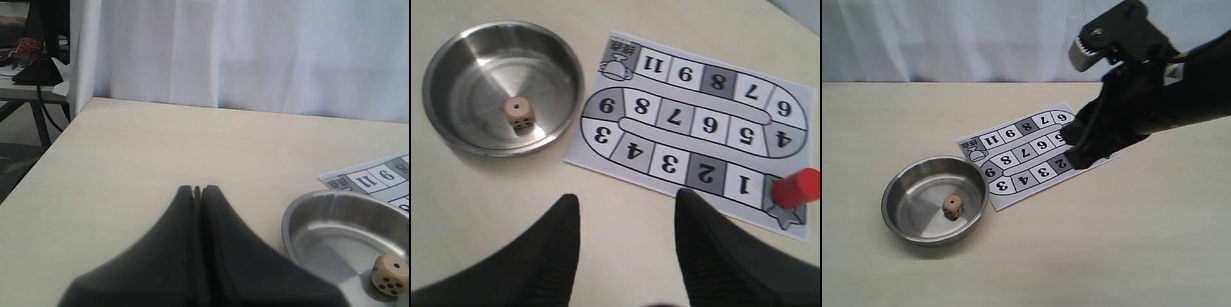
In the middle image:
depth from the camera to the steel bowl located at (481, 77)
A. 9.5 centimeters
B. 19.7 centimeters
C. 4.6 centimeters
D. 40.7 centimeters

D

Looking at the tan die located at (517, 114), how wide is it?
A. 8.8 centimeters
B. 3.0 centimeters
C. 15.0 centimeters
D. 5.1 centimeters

B

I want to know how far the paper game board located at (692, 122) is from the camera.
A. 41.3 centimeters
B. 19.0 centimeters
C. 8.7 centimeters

A

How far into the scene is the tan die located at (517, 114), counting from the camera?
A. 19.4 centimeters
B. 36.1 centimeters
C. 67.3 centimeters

B

